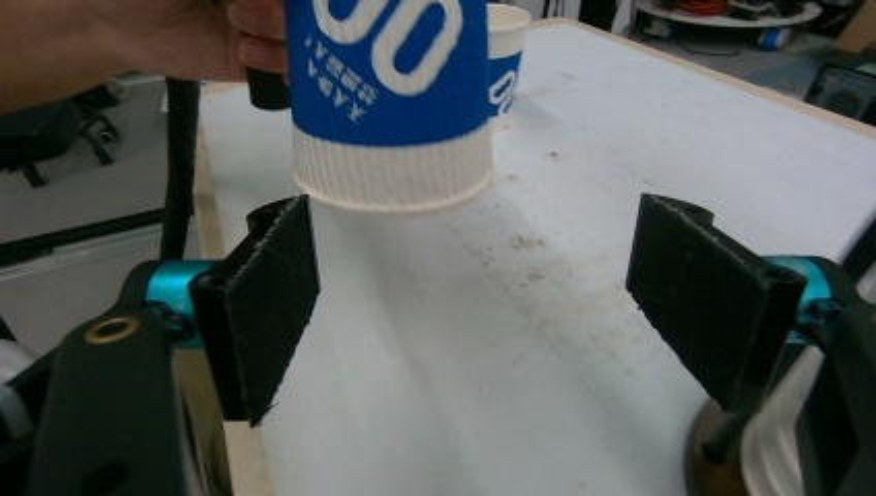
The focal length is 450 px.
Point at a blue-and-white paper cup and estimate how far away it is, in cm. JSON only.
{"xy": [387, 56], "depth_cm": 12.6}
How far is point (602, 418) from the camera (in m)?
0.197
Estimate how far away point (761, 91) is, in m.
0.451
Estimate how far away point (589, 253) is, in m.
0.278
